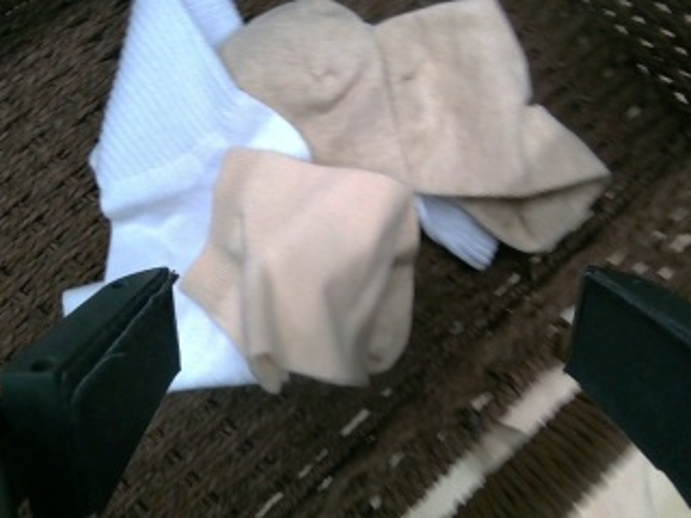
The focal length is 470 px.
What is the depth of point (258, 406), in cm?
21.0
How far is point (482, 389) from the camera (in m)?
0.169
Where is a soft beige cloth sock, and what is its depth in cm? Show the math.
Position in the image: (299, 277)
Endpoints: (279, 386), (323, 166)
Apparent size = √((323 - 279)² + (386 - 166)²) = 224 px
True size ≈ 8.2 cm
Depth = focal length · true size / apparent size = 470 · 8.2 / 224 = 17.2 cm
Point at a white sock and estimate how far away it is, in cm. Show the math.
Position in the image: (450, 225)
Endpoints: (443, 244), (465, 215)
Apparent size = √((465 - 443)² + (244 - 215)²) = 36 px
True size ≈ 1.6 cm
Depth = focal length · true size / apparent size = 470 · 1.6 / 36 = 20.9 cm
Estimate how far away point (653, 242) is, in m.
0.171
